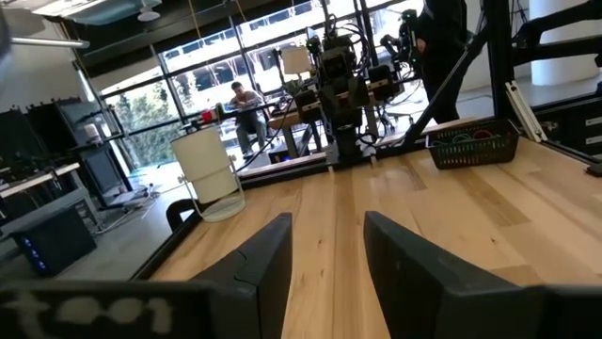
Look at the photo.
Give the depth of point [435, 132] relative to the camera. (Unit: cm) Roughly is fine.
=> The camera is 67 centimetres from point [435, 132].
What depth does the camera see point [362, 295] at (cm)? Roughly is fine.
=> Looks like 35 centimetres.
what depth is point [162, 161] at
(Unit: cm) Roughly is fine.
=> Somewhere near 446 centimetres.
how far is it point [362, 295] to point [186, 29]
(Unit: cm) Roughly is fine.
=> ~438 centimetres
